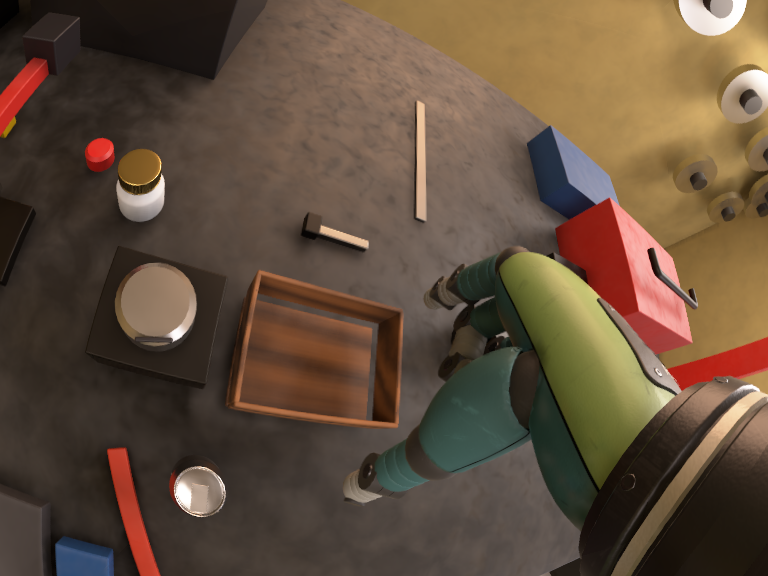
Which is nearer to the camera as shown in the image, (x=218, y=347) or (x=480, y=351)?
(x=480, y=351)

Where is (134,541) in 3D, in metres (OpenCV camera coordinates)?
(-0.234, 0.238, 0.237)

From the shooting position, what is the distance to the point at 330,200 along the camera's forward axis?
1.639 feet

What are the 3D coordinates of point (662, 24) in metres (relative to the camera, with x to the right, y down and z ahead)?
(1.511, -1.430, 1.252)

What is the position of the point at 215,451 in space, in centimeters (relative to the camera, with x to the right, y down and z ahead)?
(-16.8, 16.3, 32.2)

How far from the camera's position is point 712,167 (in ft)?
6.00

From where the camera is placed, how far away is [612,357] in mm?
75

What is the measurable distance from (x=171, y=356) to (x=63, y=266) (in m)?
0.18

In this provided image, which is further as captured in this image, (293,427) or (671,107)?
(671,107)

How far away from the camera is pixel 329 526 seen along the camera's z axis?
349 mm

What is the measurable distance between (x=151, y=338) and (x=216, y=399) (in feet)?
0.43

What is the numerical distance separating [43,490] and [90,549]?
2.89 inches

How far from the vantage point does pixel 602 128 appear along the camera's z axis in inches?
80.51

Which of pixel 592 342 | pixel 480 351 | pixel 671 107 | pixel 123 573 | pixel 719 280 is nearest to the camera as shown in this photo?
pixel 592 342

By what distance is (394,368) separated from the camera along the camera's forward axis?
14.88 inches

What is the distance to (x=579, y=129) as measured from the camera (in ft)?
6.88

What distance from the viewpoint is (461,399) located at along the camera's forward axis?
3.90 inches

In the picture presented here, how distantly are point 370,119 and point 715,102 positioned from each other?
8.594ft

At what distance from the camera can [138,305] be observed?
0.24 metres

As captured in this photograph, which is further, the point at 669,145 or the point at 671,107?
the point at 669,145

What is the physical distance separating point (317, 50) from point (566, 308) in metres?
0.71

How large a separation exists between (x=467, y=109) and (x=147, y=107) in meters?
0.68

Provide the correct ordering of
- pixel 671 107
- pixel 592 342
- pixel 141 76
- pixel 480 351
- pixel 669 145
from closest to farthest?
pixel 592 342 < pixel 480 351 < pixel 141 76 < pixel 671 107 < pixel 669 145
